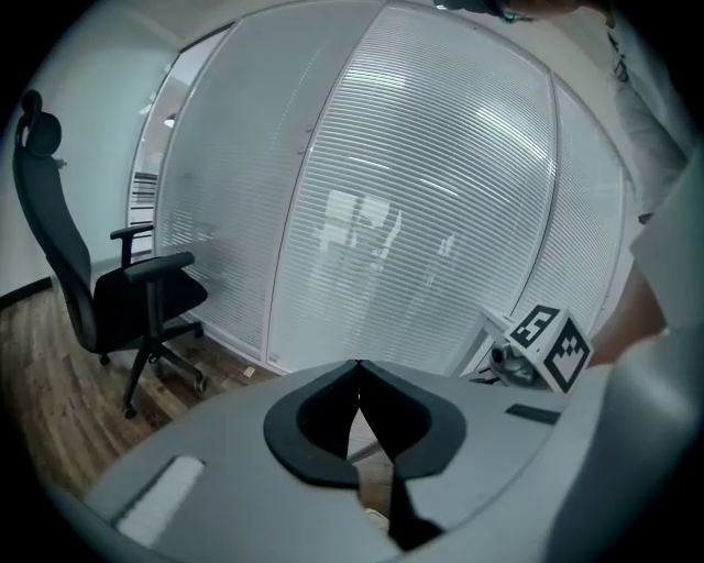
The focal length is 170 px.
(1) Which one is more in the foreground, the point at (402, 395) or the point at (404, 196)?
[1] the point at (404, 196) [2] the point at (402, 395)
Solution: 2
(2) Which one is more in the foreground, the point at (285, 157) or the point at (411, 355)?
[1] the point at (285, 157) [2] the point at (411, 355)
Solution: 1
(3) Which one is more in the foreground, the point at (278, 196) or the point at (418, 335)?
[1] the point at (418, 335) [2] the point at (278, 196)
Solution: 2
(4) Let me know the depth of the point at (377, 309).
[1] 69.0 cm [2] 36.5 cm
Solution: 1
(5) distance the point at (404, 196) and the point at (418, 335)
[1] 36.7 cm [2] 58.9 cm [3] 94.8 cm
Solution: 2
